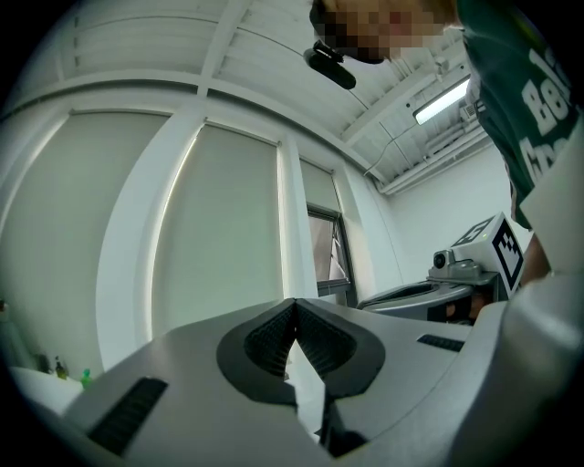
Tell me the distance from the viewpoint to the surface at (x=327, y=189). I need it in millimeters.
The depth is 1458 mm.
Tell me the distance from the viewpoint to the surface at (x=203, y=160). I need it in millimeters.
The depth is 796 mm.
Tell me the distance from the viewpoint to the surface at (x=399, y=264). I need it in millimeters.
The depth is 1551 mm.
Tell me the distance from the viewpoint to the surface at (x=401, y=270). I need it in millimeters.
The depth is 1539 mm.
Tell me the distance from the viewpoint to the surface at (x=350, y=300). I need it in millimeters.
The depth is 1244 mm.
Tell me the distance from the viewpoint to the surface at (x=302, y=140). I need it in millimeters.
The depth is 1241 mm.
